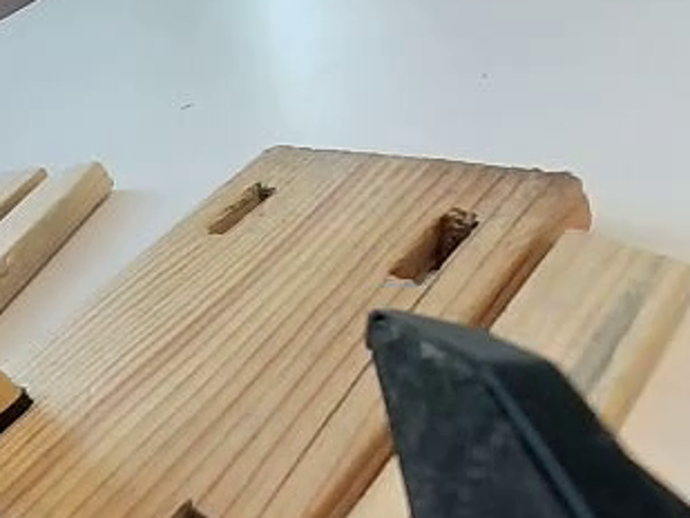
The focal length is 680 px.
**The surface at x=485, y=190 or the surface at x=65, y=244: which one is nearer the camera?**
the surface at x=485, y=190

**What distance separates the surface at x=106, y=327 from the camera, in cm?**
20.8 centimeters

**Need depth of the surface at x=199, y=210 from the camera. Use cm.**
25.2 centimeters

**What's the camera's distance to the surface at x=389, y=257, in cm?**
19.9 centimeters

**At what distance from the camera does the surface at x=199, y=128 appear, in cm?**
36.8 centimeters

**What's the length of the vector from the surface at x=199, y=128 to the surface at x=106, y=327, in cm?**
18.6 centimeters

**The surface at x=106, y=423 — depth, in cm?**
17.2 centimeters

